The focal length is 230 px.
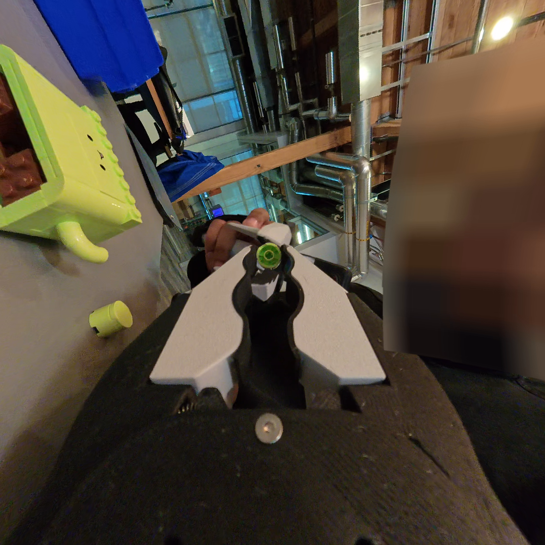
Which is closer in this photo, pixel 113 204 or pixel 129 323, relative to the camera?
pixel 113 204

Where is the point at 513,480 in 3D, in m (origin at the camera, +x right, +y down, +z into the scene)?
(0.195, 0.168, 0.185)

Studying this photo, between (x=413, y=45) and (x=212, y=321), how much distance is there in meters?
3.717

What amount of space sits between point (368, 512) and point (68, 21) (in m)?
0.449

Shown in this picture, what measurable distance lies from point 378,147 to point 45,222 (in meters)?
3.830

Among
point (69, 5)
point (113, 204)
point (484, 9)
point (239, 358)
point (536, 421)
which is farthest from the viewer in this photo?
point (484, 9)

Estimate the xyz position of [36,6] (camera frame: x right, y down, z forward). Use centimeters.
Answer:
(-24.5, -27.6, 23.8)

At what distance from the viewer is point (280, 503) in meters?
0.040

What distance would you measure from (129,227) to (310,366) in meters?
0.111

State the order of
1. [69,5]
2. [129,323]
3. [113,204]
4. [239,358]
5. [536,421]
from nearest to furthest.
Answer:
[239,358] < [113,204] < [129,323] < [536,421] < [69,5]

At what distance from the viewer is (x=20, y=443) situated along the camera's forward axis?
0.215 feet

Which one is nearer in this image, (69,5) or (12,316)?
(12,316)

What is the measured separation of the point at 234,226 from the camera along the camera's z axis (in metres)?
0.200

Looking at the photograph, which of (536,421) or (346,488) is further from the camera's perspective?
(536,421)

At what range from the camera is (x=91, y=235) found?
0.112 m

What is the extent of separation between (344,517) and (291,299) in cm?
7.7

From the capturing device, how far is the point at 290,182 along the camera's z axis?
424.0cm

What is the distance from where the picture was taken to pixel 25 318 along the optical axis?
8.3cm

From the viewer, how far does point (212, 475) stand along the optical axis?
43mm

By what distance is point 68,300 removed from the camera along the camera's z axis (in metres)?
0.107

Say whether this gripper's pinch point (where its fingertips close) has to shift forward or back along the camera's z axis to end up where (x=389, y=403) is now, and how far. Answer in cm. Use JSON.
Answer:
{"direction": "back", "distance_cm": 9.4}

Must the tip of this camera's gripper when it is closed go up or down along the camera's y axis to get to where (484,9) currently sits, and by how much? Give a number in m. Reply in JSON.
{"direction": "up", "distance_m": 1.637}

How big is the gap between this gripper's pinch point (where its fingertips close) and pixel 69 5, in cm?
35.9

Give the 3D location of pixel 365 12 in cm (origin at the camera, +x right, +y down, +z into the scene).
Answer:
(80.4, -225.4, 198.3)

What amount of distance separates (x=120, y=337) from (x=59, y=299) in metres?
0.042

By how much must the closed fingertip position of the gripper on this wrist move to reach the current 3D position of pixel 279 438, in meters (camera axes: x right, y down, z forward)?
(0.001, 0.051, -0.102)

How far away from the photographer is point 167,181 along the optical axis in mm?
1894
